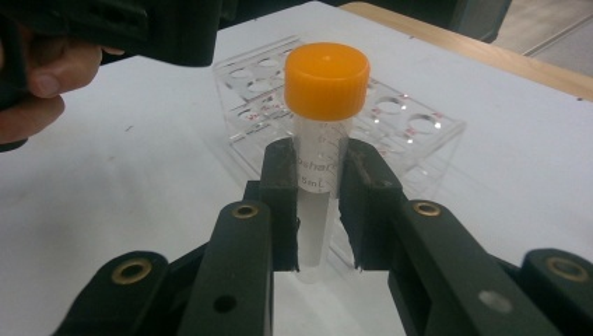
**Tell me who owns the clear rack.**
The photo can't tell me who owns the rack.

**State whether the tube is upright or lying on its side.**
The tube is upright.

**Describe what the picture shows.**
A black gripper holds a clear plastic tube with an orange cap above a white table, with a clear rack behind it and part of a hand at the left.

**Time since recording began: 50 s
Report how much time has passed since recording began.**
50 seconds

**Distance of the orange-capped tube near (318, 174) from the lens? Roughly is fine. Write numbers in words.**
nine centimetres

